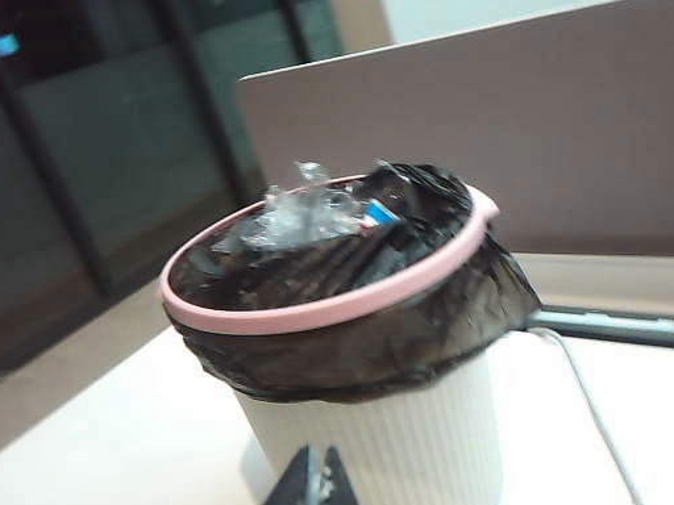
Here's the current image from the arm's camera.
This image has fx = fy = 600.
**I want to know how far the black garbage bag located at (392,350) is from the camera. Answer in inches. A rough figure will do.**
I'd say 15 inches.

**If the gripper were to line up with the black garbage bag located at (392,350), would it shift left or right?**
The black garbage bag located at (392,350)? right.

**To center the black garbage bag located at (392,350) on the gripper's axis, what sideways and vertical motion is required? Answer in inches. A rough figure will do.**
It's 1 inch to the right and 7 inches down in the gripper's frame.

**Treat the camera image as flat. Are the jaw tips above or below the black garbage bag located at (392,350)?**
In the camera image, the jaw tips are below the black garbage bag located at (392,350).

